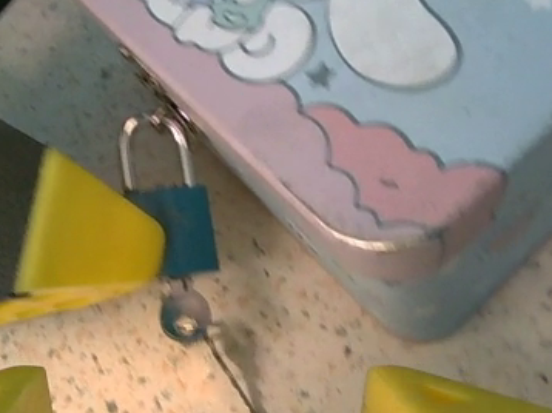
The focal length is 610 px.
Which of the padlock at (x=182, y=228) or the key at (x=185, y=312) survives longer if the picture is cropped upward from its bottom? the padlock
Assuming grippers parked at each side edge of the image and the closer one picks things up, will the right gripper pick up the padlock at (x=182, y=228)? no
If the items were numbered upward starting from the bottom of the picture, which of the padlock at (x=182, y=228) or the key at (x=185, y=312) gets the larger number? the padlock
